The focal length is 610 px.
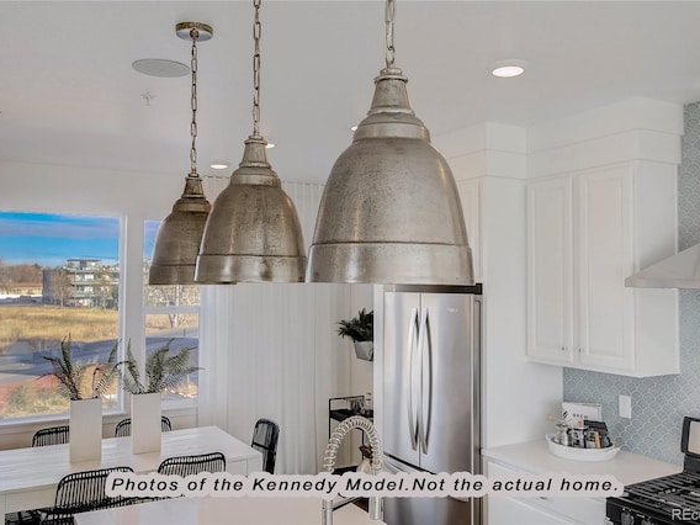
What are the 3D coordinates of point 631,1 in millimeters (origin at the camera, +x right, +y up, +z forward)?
(868, 804, 1859)

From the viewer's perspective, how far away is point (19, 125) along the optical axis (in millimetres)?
3384

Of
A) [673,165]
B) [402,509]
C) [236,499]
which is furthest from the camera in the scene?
[402,509]

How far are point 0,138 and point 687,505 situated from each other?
4.07 meters

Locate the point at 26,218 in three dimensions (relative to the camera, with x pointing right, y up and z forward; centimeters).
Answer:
(-245, 33, 462)

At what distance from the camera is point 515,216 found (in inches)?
137

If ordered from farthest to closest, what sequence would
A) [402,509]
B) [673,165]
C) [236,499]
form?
[402,509] → [673,165] → [236,499]

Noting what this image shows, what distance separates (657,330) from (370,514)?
1797mm

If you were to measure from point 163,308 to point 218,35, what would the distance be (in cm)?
328

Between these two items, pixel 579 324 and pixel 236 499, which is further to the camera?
pixel 579 324

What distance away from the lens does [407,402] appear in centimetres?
369

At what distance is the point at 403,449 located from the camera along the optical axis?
3.73 m

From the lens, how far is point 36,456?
3642mm

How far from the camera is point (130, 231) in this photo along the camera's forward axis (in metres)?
4.85

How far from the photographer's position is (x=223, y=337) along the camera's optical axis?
502 cm

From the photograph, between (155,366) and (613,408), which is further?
(155,366)

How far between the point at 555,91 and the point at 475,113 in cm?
49

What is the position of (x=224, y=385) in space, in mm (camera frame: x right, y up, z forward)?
(-1030, -1010, 5009)

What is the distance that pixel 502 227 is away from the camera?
3425mm

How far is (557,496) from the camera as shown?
290 cm

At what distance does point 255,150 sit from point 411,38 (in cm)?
94

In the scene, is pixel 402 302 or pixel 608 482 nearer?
pixel 608 482

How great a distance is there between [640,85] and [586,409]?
5.63ft
